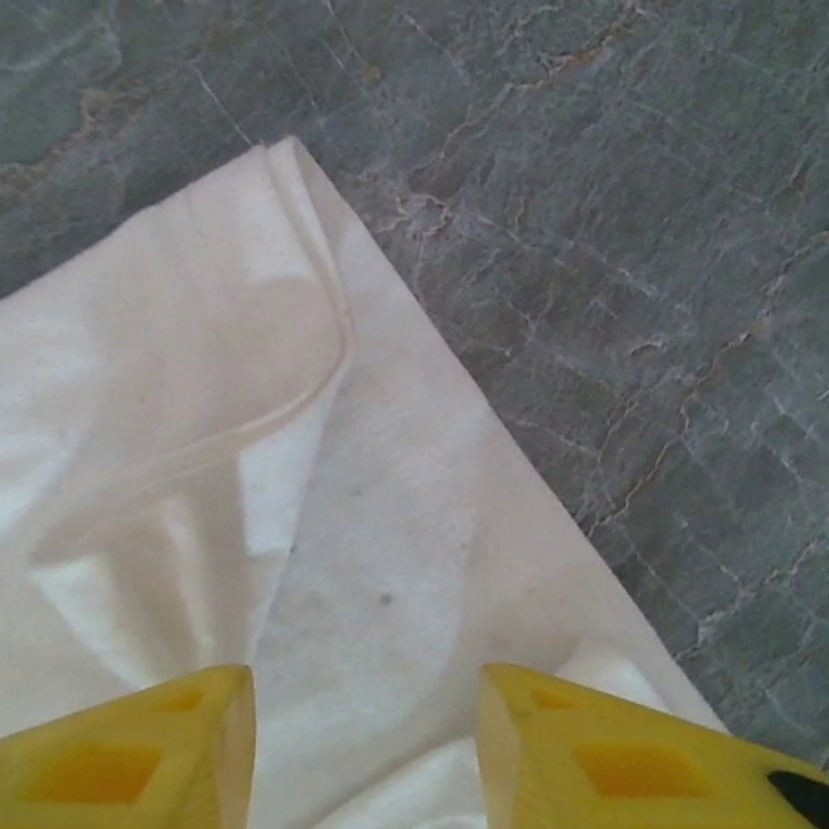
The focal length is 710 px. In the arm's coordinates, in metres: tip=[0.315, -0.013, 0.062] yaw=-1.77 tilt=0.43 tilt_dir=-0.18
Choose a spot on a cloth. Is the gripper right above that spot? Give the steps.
Cloth: at (129, 481)
Where the gripper would land: (368, 601)
Error right in the picture ≈ -0.047 m
Error up in the picture ≈ 0.024 m
Picture right, in the arm's axes = (cos(yaw), sin(yaw)) = (cos(-1.77), sin(-1.77)) = (-0.198, -0.980)
Picture up, in the arm's axes = (-sin(yaw), cos(yaw)) = (0.980, -0.198)
Move = error right × picture right + error up × picture up = -0.047 × (-0.198, -0.980) + 0.024 × (0.980, -0.198) = (0.033, 0.041) m
Target = tip + move = (0.315, -0.013) + (0.033, 0.041) = (0.348, 0.028) m
Length of the move = √(0.033² + 0.041²) = 0.053 m
Lined up (within 0.02 m)? 0.053 ≥ 0.02, so no
